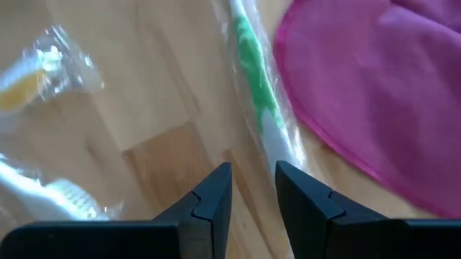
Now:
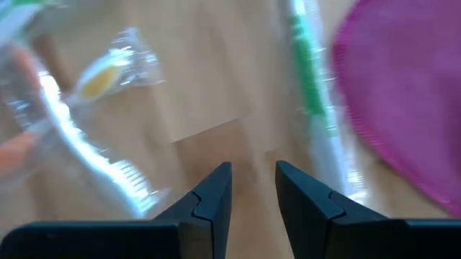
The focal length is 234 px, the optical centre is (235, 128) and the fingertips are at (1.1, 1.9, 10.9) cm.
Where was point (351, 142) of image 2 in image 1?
[297, 132]
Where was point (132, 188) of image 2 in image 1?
[77, 210]
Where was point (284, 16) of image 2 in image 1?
[229, 16]
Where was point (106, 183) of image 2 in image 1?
[47, 207]
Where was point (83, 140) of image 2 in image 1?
[6, 161]
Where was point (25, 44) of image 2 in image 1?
out of view
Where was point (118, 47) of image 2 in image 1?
[44, 49]
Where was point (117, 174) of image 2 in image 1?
[57, 195]
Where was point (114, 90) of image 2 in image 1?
[44, 98]
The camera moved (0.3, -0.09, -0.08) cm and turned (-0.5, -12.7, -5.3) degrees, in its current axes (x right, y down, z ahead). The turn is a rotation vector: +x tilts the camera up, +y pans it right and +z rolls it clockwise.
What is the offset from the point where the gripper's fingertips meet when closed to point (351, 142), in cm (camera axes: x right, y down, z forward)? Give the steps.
Match in image 1: (297, 132)
Lens distortion: small
Without the rotation = (297, 132) rotated by (0.5, 12.7, 5.3) degrees = (356, 139)
Disparity in x = 356 − 351 = 5 px, too small to triangulate
Depth ≈ 11.7 cm
Right of the camera = (x − centre x) × depth / focal length = (351 − 235) × 11.7 / 234 = 5.8 cm
Down from the camera = (y − centre y) × depth / focal length = (142 − 128) × 11.7 / 234 = 0.7 cm
Offset = (right, down, depth) − fingertips = (5.8, 0.7, 11.7) − (1.1, 1.9, 10.9) = (4.7, -1.2, 0.8) cm
Between the fingers? maybe
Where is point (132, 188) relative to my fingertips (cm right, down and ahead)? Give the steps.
Match in image 1: (77, 210)
Lens distortion: small
Without the rotation = (77, 210) rotated by (0.5, 12.7, 5.3) degrees = (138, 188)
Disparity in x = 138 − 132 = 6 px, too small to triangulate
Depth ≈ 11.6 cm
Right of the camera = (x − centre x) × depth / focal length = (132 − 235) × 11.6 / 234 = -5.1 cm
Down from the camera = (y − centre y) × depth / focal length = (188 − 128) × 11.6 / 234 = 3.0 cm
Offset = (right, down, depth) − fingertips = (-5.1, 3.0, 11.6) − (1.1, 1.9, 10.9) = (-6.2, 1.1, 0.7) cm
Between the fingers? no
